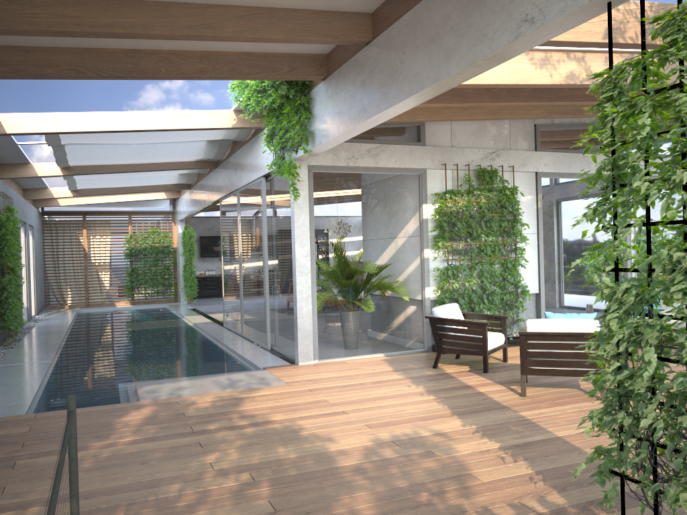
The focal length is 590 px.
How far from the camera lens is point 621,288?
2928 millimetres

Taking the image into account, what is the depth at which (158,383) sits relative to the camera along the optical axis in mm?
6961

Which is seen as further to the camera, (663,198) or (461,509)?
(461,509)

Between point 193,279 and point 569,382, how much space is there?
45.4 ft

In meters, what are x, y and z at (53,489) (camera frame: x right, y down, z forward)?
(-0.76, 0.61, 1.56)

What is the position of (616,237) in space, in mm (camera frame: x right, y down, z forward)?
(1410, -102, 3069)

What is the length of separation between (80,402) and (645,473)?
565 centimetres

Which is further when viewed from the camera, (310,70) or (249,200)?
(249,200)

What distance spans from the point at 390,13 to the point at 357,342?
14.8ft

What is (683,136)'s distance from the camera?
2.69 meters

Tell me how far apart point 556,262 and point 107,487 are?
7.70m

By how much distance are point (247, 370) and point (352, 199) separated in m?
2.74

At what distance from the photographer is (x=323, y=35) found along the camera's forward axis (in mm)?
5328

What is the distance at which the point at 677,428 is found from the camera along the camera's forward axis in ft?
8.86

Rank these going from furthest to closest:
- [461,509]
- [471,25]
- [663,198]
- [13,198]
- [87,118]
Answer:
1. [13,198]
2. [87,118]
3. [471,25]
4. [461,509]
5. [663,198]

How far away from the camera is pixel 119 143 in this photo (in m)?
9.55

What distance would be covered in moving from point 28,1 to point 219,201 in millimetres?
8311

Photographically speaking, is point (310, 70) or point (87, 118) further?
point (87, 118)

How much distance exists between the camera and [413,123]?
28.0 feet

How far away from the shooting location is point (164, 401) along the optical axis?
239 inches

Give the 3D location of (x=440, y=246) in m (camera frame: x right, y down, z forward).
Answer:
(1.38, -0.16, 8.46)

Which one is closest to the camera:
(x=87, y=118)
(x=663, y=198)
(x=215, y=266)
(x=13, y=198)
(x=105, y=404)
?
(x=663, y=198)

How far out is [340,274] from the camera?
8.14 meters
